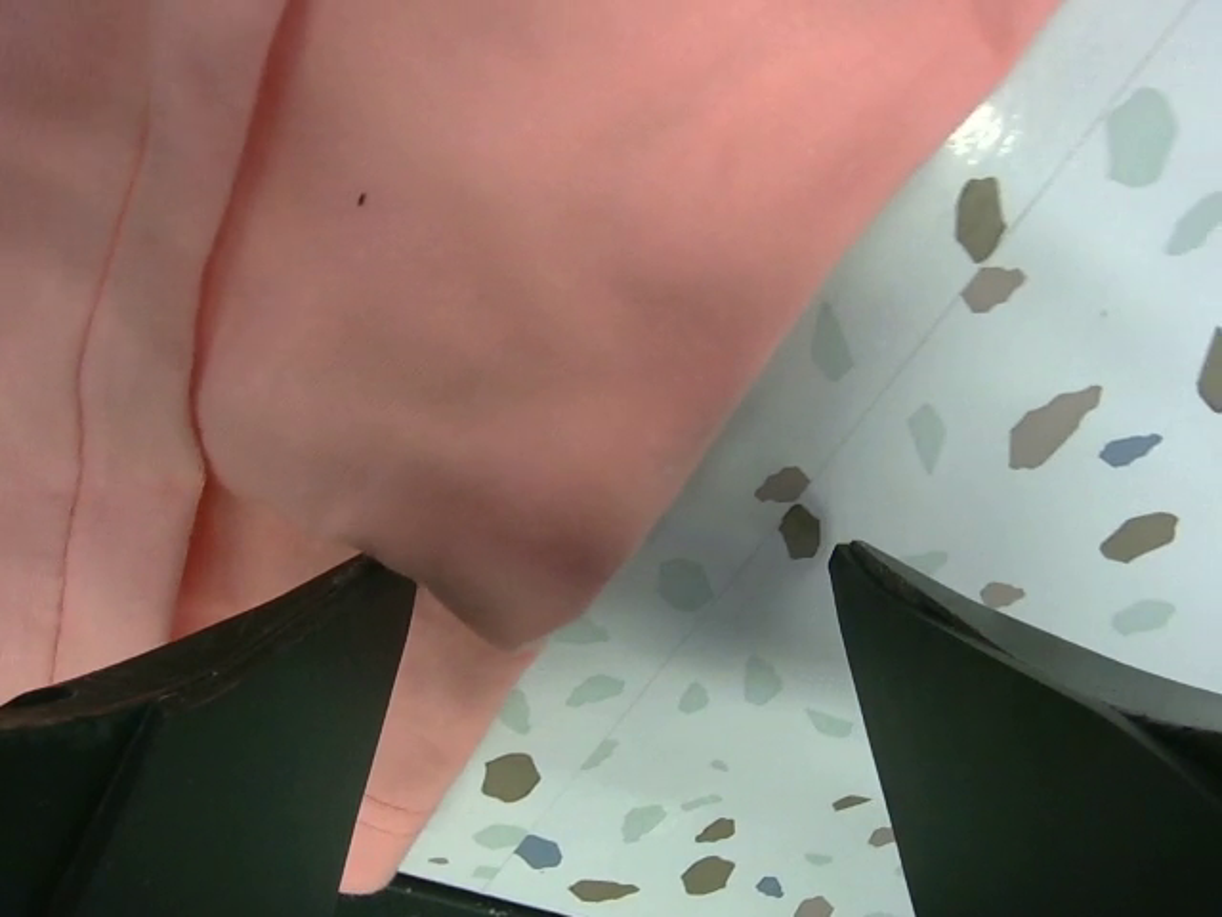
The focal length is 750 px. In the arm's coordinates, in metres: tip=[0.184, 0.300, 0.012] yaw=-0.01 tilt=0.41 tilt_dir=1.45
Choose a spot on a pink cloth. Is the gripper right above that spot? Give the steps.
Pink cloth: at (417, 285)
Where the gripper would land: (619, 560)
Error right in the image: about -0.031 m
Error up in the image: about 0.057 m
Image right, in the arm's axes = (cos(yaw), sin(yaw)) = (cos(-0.01), sin(-0.01)) = (1.000, -0.010)
Image up, in the arm's axes = (-sin(yaw), cos(yaw)) = (0.010, 1.000)
Move = error right * image right + error up * image up = -0.031 * (1.000, -0.010) + 0.057 * (0.010, 1.000) = (-0.030, 0.057) m
Target = tip + move = (0.184, 0.300) + (-0.030, 0.057) = (0.154, 0.357) m
Distance to move = sqrt((-0.030)^2 + 0.057^2) = 0.064 m
Lined up (within 0.02 m)? 0.064 >= 0.02, so no
